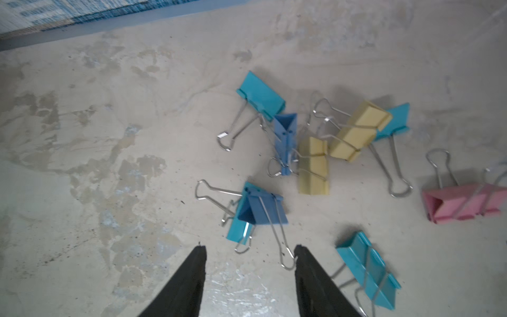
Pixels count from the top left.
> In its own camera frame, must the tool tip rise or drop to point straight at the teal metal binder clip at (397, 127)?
up
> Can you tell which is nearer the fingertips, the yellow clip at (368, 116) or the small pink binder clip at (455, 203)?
yellow clip
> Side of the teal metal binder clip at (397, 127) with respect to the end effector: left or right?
right
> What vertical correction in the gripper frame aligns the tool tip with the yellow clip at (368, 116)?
5.0 cm up
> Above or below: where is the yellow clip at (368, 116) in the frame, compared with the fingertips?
above
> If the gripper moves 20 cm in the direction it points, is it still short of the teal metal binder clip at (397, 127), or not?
no
